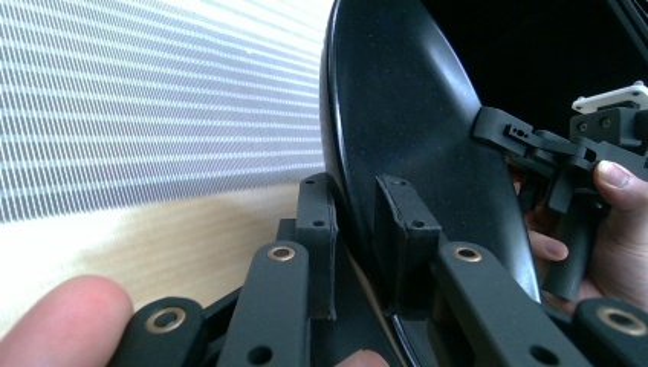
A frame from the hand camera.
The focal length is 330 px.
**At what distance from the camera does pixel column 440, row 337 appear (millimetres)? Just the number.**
70

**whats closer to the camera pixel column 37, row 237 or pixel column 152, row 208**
pixel column 37, row 237

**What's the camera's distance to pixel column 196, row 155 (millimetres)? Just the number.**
212

